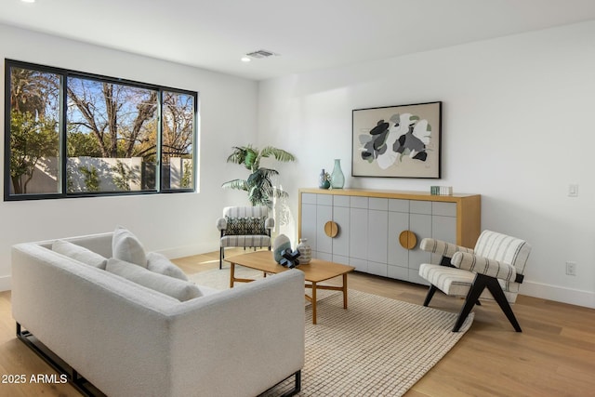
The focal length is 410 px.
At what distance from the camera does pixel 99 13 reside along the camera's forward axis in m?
3.53

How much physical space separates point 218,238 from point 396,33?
3.65 m

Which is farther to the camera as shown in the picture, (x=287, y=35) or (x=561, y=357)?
(x=287, y=35)

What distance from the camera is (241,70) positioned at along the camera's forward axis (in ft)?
18.4

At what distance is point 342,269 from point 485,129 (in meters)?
2.20

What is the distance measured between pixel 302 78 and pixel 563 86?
321 centimetres

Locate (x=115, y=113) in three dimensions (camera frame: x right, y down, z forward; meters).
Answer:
(-2.16, -1.01, 4.83)

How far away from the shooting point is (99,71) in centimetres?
457

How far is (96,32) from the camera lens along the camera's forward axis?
403cm

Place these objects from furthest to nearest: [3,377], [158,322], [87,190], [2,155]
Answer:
[87,190], [2,155], [3,377], [158,322]

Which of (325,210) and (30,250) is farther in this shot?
(325,210)

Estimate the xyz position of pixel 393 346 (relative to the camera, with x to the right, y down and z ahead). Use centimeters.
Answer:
(67, 103, 282)

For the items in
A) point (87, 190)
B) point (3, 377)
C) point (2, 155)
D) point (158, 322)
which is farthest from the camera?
point (87, 190)

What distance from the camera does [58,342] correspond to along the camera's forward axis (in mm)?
2301

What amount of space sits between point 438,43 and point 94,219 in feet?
14.0

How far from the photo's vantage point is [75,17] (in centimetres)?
363

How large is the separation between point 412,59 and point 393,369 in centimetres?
355

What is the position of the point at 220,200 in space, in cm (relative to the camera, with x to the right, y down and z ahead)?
(-113, 3, 596)

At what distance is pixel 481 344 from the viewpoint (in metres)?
2.88

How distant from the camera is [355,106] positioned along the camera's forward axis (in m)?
5.22

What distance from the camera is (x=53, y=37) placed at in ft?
13.7

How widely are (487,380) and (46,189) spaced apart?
14.4 ft

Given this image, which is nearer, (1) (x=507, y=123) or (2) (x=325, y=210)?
(1) (x=507, y=123)
